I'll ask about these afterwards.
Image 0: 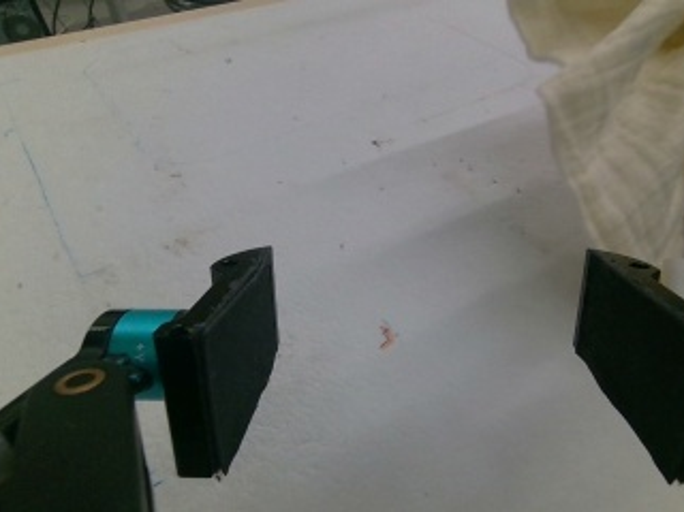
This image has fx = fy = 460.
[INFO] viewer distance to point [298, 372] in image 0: 6.7 inches.
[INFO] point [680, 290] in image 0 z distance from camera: 7.7 inches.
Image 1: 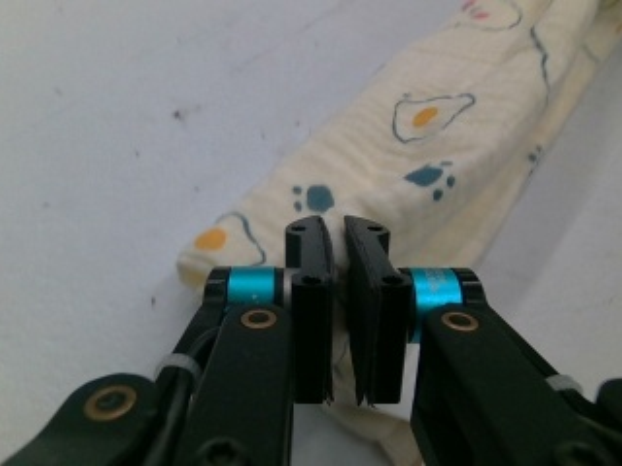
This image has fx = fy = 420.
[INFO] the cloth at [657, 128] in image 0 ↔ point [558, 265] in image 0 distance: 2.8 inches.
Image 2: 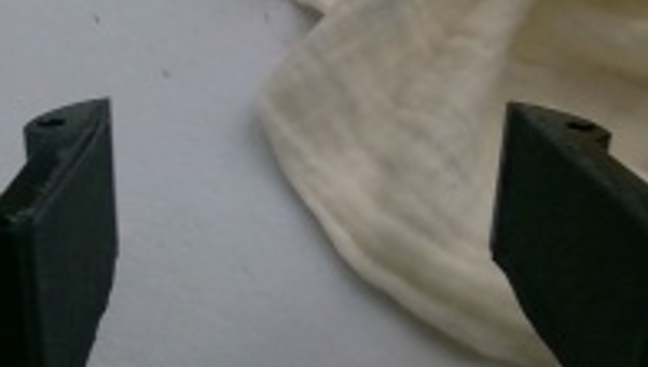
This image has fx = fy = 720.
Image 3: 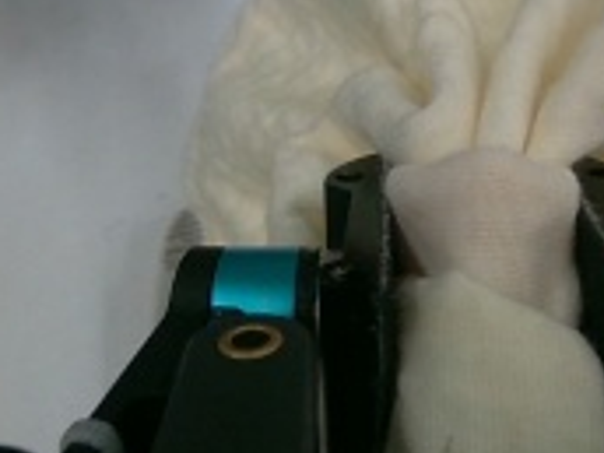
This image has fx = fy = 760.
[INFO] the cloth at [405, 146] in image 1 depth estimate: 6.1 inches.
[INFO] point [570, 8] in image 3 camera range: 4.3 inches.
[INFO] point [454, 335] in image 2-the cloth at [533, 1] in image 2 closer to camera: Point [454, 335] in image 2.
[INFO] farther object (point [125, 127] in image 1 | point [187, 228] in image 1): Point [125, 127] in image 1.
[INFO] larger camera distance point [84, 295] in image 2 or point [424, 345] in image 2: Point [424, 345] in image 2.
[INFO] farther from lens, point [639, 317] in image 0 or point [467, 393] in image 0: Point [467, 393] in image 0.
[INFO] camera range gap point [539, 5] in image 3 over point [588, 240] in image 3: 0.9 inches.
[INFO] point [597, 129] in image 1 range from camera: 8.1 inches.
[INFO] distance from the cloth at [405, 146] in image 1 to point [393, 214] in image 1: 1.8 inches.
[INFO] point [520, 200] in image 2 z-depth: 4.0 inches.
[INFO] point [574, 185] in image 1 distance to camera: 7.1 inches.
